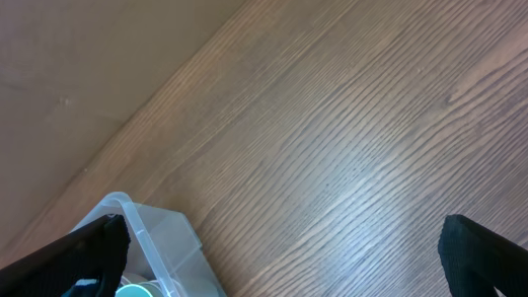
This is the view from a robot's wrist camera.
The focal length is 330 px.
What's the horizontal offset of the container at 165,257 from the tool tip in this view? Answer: Left: 13.6 cm.
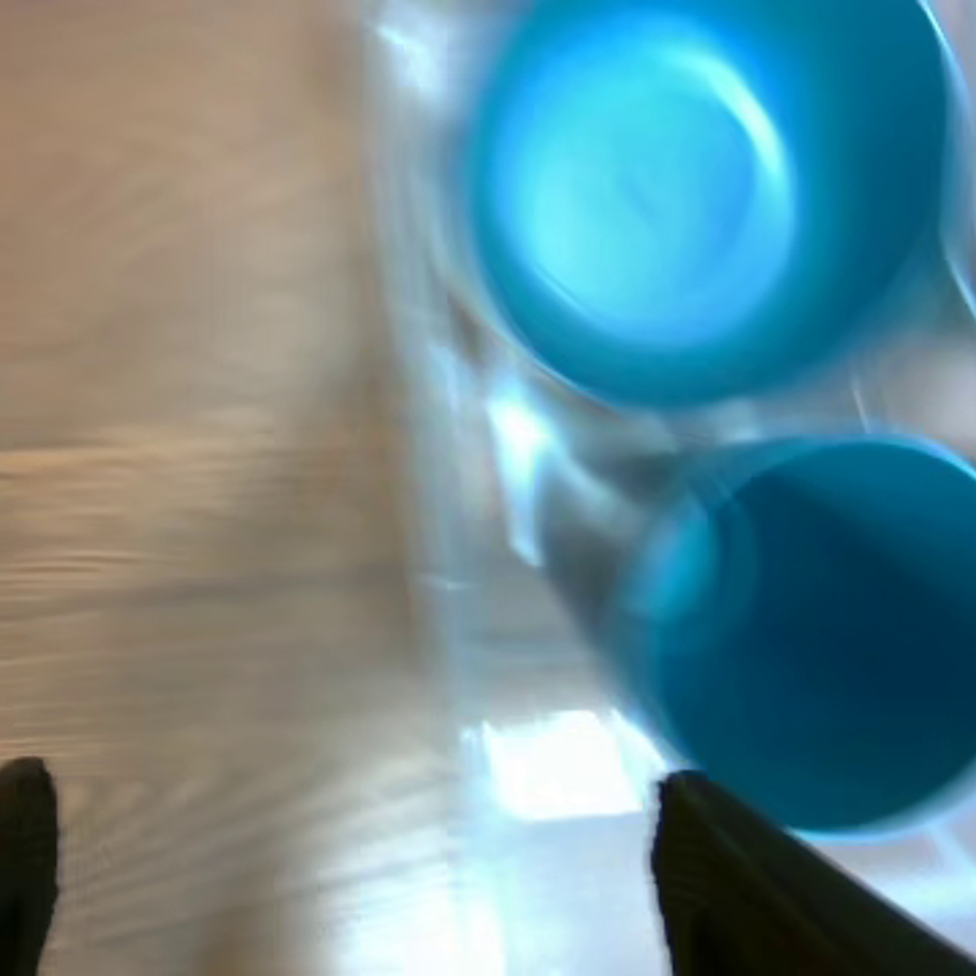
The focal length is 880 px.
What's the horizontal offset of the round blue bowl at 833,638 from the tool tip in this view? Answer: Right: 13.2 cm.
